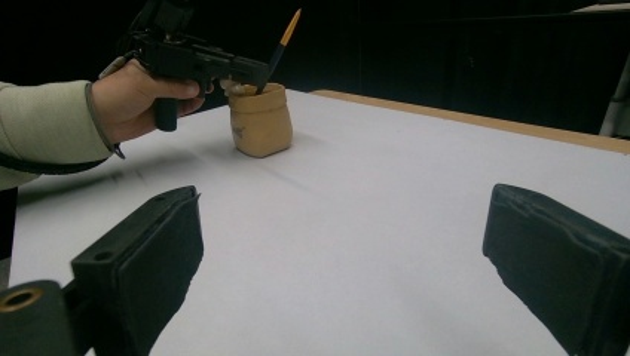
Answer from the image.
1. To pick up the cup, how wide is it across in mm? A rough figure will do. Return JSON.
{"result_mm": 71}
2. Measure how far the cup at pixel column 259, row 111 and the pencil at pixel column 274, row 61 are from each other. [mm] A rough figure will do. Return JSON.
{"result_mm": 60}
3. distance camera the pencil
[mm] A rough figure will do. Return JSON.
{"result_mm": 368}
